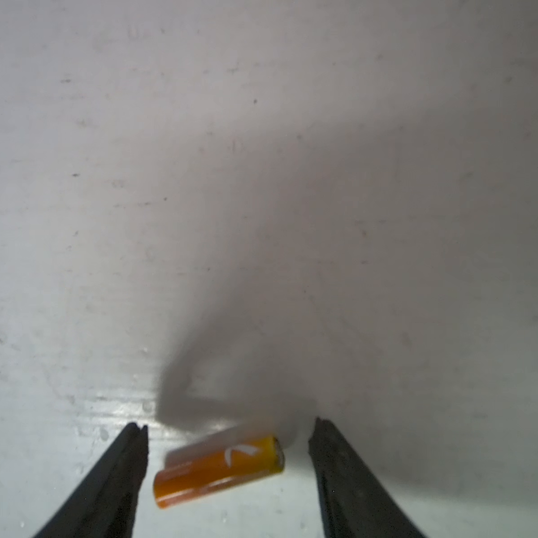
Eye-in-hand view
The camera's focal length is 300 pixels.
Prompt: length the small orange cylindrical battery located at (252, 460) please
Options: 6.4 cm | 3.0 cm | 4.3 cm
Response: 4.3 cm

